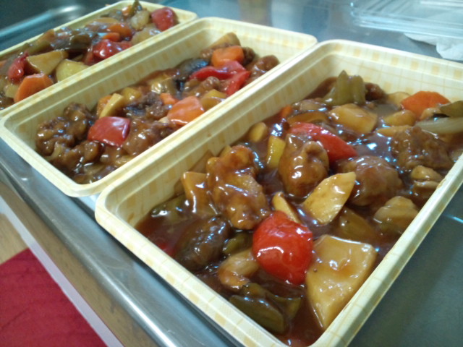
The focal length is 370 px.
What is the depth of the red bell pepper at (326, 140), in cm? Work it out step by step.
Endpoints: (296, 122), (347, 159)
Real span: about 3.7 cm
Span in pixels = sqrt((347 - 296)^2 + (159 - 122)^2) = 63 px
Distance from the camera = focal length * real span / span in pixels = 370 * 3.7 / 63 = 21.7 cm
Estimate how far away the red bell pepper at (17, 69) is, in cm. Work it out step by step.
Endpoints: (22, 53), (15, 82)
Real span: about 2.6 cm
Span in pixels = sqrt((22 - 15)^2 + (82 - 53)^2) = 30 px
Distance from the camera = focal length * real span / span in pixels = 370 * 2.6 / 30 = 32.1 cm
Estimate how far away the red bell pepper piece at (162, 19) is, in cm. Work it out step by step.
Endpoints: (152, 23), (174, 12)
Real span: about 2.4 cm
Span in pixels = sqrt((174 - 152)^2 + (23 - 12)^2) = 25 px
Distance from the camera = focal length * real span / span in pixels = 370 * 2.4 / 25 = 35.5 cm
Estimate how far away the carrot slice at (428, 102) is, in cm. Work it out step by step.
Endpoints: (401, 103), (449, 101)
Real span: about 3.0 cm
Span in pixels = sqrt((449 - 401)^2 + (103 - 101)^2) = 48 px
Distance from the camera = focal length * real span / span in pixels = 370 * 3.0 / 48 = 23.1 cm
